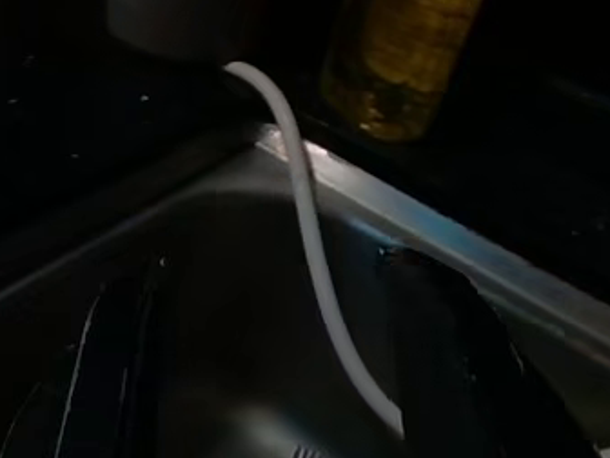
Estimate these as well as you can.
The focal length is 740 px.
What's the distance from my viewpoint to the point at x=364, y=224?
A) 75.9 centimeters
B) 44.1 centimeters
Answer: B) 44.1 centimeters
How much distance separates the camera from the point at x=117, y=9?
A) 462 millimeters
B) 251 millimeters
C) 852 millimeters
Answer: A) 462 millimeters
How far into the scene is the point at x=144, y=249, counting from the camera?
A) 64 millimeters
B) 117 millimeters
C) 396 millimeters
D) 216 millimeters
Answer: C) 396 millimeters
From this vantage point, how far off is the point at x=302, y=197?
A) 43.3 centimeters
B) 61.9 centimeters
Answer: A) 43.3 centimeters
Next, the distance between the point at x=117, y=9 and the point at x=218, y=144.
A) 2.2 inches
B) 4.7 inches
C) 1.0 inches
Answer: B) 4.7 inches
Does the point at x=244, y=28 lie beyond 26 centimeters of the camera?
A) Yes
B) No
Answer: A) Yes
